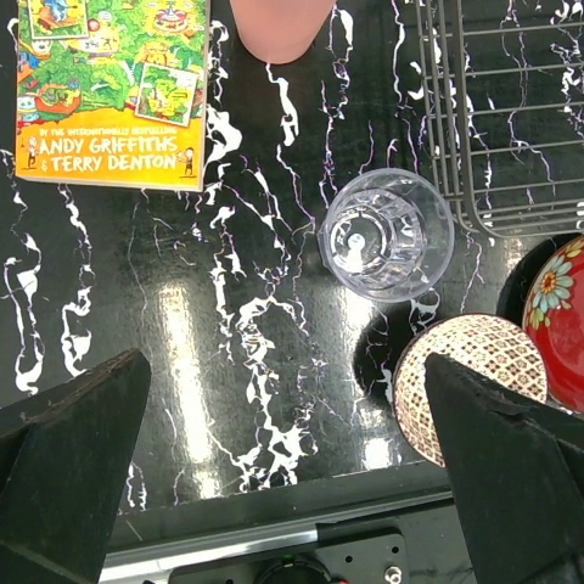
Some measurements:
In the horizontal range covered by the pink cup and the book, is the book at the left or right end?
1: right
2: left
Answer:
2
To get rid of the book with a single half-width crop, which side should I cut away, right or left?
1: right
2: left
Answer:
2
